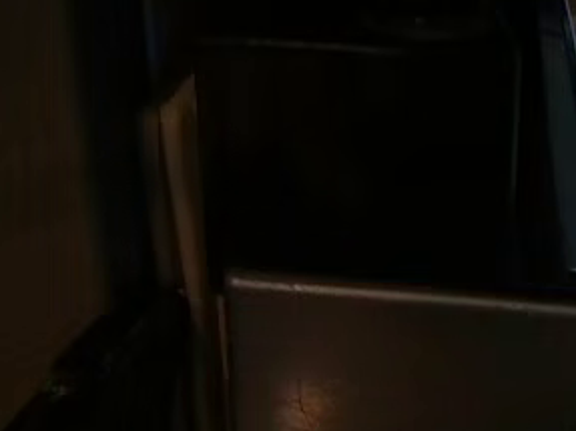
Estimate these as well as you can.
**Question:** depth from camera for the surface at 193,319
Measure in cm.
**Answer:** ~10.4 cm.

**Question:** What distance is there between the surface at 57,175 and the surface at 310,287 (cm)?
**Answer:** ~3.4 cm.

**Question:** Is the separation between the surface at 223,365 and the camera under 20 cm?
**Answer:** Yes.

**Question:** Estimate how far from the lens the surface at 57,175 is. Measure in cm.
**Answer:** ~10.5 cm.

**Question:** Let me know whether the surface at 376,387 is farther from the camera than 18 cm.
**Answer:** No.

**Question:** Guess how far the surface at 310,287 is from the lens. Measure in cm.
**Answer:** ~10.1 cm.

